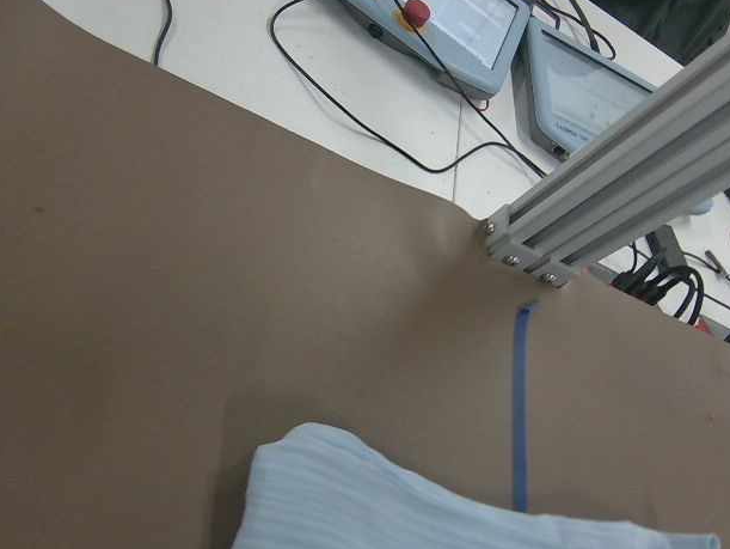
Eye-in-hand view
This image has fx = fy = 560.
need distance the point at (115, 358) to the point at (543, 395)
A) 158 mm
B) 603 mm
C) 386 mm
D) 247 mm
D) 247 mm
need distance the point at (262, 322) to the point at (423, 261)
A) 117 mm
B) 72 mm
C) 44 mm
A) 117 mm
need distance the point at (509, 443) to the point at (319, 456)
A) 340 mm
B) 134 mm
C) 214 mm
B) 134 mm
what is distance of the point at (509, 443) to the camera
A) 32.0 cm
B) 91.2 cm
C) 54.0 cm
A) 32.0 cm
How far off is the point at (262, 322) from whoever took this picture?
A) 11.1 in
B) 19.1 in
A) 11.1 in
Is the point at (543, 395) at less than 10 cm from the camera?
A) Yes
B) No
B) No
